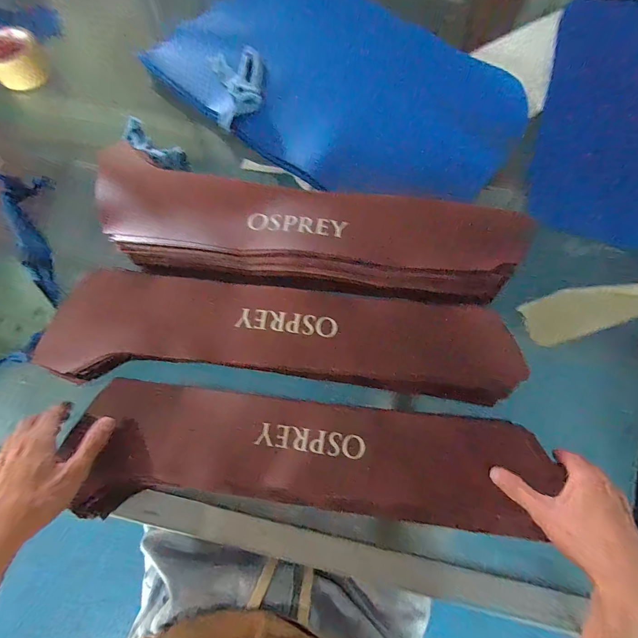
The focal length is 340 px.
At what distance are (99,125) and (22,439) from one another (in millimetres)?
777

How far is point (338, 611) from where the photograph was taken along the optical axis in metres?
0.438

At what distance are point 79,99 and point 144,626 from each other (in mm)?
978

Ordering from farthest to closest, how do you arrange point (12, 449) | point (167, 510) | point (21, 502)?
point (167, 510) → point (12, 449) → point (21, 502)

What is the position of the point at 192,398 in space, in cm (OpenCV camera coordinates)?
(-14.9, 9.4, 40.8)

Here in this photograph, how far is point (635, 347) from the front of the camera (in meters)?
0.467

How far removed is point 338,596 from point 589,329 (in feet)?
1.612

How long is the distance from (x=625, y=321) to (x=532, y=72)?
0.480 metres

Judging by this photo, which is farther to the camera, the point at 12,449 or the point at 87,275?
the point at 87,275

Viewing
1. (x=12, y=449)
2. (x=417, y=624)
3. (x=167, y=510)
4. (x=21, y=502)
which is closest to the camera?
(x=21, y=502)

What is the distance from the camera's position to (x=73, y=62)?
0.719 m

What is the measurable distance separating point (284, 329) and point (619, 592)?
37.9 cm

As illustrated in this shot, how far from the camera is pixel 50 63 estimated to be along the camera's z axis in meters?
0.684

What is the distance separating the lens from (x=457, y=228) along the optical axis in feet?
1.411

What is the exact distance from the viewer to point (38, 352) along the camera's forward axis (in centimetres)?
45.7

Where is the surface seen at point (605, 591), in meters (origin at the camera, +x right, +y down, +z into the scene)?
(0.230, 0.218, 0.276)

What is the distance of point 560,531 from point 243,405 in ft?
1.105

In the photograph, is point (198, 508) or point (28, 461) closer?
point (28, 461)

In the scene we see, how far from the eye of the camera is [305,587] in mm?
439

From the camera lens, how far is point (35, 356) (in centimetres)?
45.6

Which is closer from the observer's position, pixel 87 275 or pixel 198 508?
pixel 198 508

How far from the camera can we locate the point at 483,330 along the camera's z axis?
438mm

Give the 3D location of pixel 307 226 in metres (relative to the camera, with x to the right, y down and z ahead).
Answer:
(-0.014, -0.117, 0.437)
